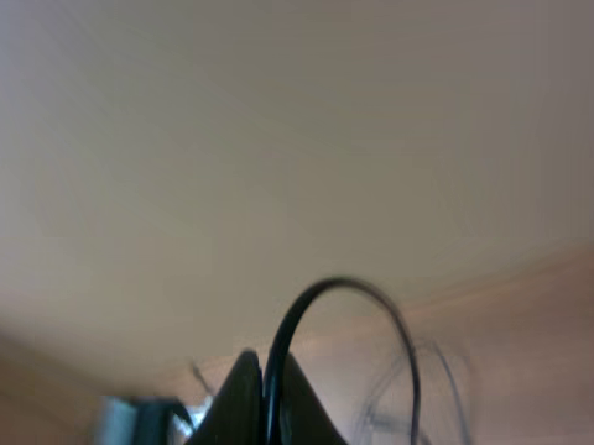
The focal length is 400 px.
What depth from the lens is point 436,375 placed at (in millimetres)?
656

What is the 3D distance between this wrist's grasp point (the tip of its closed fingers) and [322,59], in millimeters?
414

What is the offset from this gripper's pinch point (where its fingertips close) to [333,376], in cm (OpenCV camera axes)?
(7.4, 25.3, 66.0)

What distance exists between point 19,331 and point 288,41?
86.4 centimetres

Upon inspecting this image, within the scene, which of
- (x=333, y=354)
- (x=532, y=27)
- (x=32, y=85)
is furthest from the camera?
(x=333, y=354)

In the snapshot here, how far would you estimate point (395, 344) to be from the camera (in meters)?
0.731

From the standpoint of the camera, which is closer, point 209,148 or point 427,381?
point 209,148

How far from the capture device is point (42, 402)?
3.038 feet

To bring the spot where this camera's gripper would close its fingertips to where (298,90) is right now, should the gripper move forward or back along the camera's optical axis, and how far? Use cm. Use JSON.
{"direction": "forward", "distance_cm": 37.5}

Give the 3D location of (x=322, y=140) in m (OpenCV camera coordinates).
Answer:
(0.031, -0.105, 0.514)

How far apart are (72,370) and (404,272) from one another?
2.753 feet

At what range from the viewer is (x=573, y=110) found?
0.480 meters

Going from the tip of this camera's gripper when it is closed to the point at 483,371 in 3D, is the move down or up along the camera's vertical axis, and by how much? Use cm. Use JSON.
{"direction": "down", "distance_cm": 19.0}

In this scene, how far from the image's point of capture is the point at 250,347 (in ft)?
2.815

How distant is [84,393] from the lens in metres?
1.016

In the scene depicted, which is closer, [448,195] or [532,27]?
[532,27]

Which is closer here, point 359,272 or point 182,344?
point 359,272

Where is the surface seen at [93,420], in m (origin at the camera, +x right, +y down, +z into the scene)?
(-0.534, 0.522, 1.011)

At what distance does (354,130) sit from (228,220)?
235mm

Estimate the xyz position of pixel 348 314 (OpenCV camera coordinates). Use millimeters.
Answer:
(95, 173, 761)

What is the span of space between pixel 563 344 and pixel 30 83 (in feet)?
2.596

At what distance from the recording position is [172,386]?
98.0 cm

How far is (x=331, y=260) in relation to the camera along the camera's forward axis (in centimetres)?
66.3

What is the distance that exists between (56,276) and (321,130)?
0.566 m

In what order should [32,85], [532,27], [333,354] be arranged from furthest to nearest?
[333,354]
[32,85]
[532,27]

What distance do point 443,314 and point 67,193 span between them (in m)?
0.650

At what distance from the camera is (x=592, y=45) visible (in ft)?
1.416
